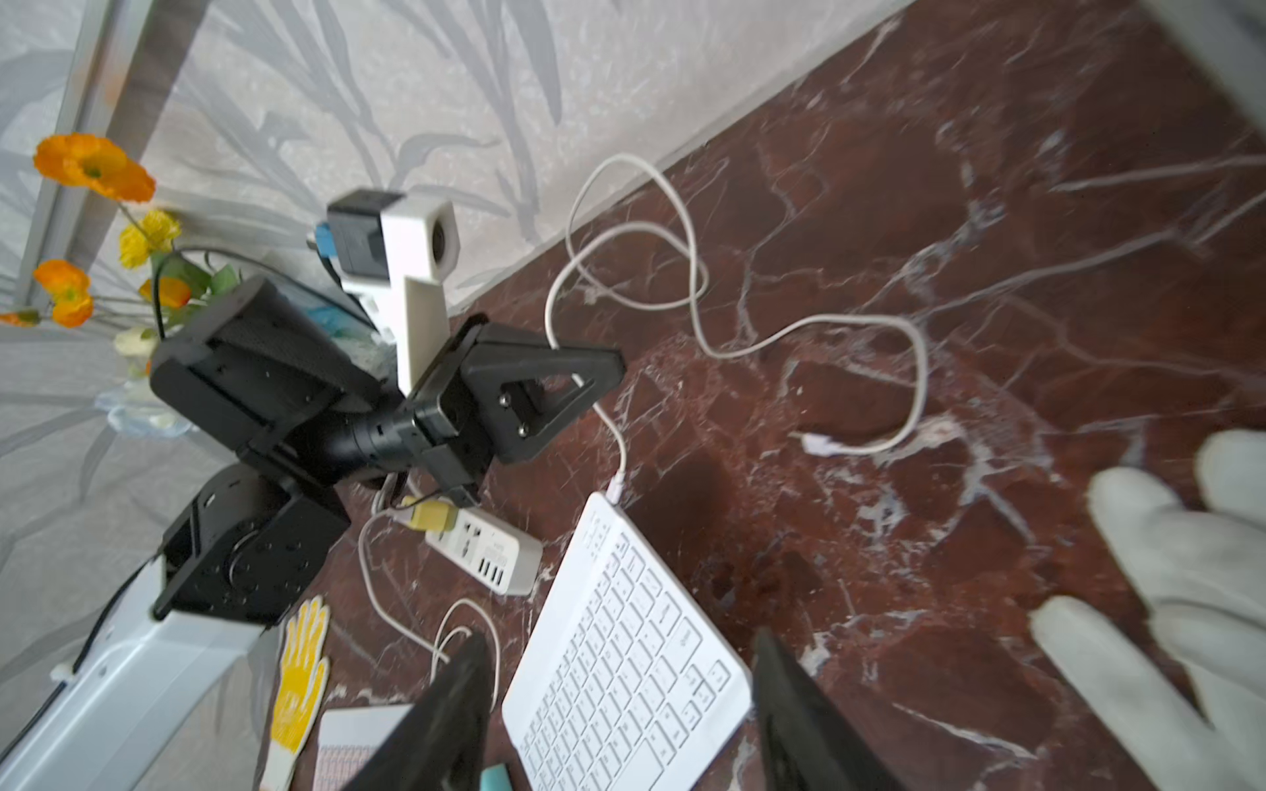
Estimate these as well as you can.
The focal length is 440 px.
Between the white power strip seen at x=490, y=548 and the white keyboard seen at x=626, y=704, the nearer to the camera turns out to be the white keyboard.
The white power strip seen at x=490, y=548 has a width of 2 inches.
Measured in 3D, the distance from the white power strip seen at x=490, y=548 to the white keyboard seen at x=626, y=704 is 8 inches.
